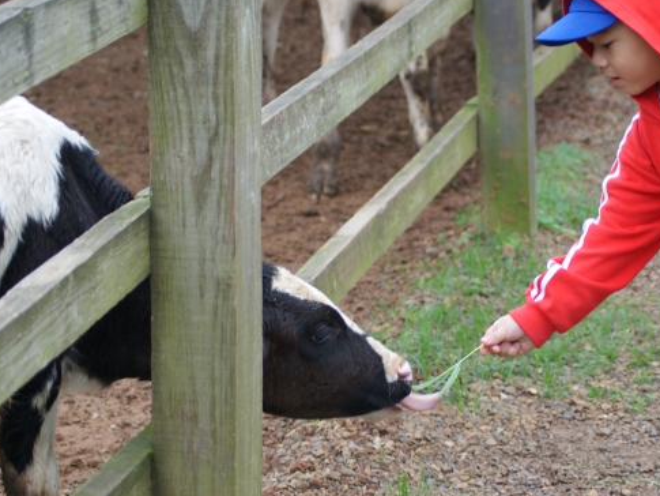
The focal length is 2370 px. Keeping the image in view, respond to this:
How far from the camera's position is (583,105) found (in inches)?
545

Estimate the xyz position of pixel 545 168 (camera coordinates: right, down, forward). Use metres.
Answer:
(1.05, -0.39, 11.59)

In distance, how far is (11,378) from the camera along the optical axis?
350cm

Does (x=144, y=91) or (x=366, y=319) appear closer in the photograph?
(x=366, y=319)

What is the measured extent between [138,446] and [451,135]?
492 cm

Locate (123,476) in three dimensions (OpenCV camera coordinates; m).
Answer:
(-0.37, 0.41, 4.29)

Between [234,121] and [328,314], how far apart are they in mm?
1661

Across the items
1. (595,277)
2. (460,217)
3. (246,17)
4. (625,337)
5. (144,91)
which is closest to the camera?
(246,17)

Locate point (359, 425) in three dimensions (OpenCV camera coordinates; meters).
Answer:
(0.09, 0.54, 7.21)

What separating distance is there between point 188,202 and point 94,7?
557 millimetres

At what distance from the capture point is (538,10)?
1556 centimetres

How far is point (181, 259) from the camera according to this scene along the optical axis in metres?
4.24

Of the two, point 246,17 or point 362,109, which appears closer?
point 246,17

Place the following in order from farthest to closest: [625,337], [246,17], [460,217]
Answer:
1. [460,217]
2. [625,337]
3. [246,17]

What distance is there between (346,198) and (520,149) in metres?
2.16

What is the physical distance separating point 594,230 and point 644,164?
23 cm

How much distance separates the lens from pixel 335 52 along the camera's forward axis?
39.3 ft

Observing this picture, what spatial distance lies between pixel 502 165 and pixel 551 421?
8.73ft

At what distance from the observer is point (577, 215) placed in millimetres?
10413

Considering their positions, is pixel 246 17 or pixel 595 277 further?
pixel 595 277

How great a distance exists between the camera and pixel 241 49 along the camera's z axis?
4124 millimetres

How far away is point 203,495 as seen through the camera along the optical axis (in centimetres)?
447

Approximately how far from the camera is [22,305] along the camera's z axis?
3.52 m
